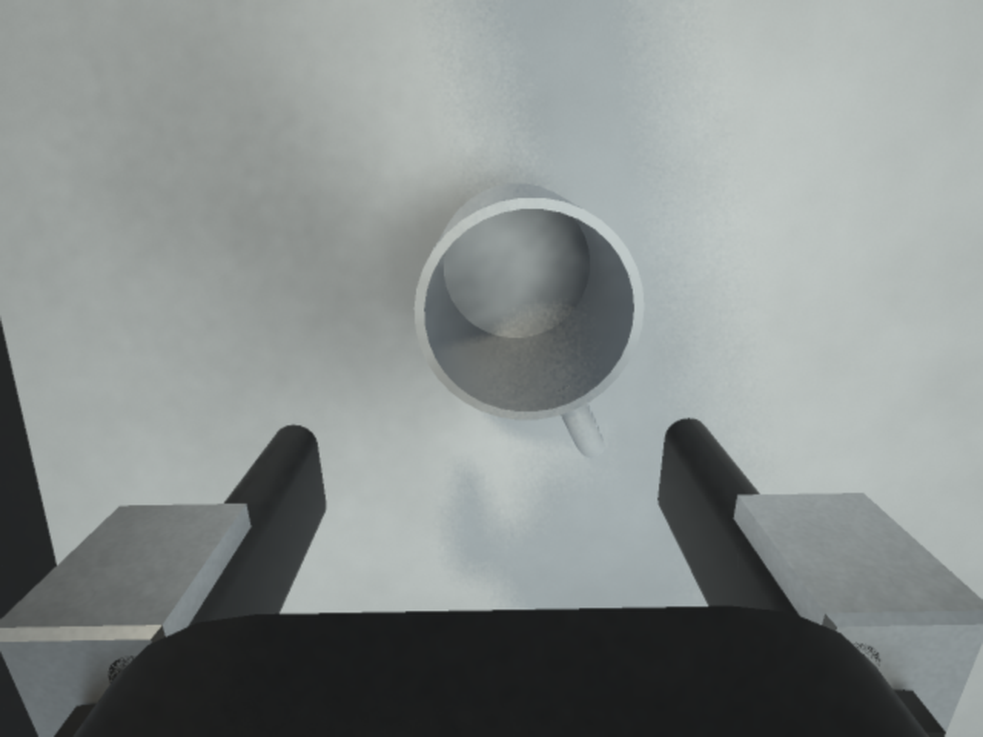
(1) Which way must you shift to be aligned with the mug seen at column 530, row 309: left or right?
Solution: right
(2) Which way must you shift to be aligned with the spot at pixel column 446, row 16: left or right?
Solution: left
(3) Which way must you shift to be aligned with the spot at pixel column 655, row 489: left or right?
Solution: right
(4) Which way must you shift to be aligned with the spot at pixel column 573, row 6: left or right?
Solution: right
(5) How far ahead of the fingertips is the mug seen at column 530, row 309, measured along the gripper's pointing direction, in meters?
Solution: 0.137 m
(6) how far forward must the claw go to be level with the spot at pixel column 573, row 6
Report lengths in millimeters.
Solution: 141 mm
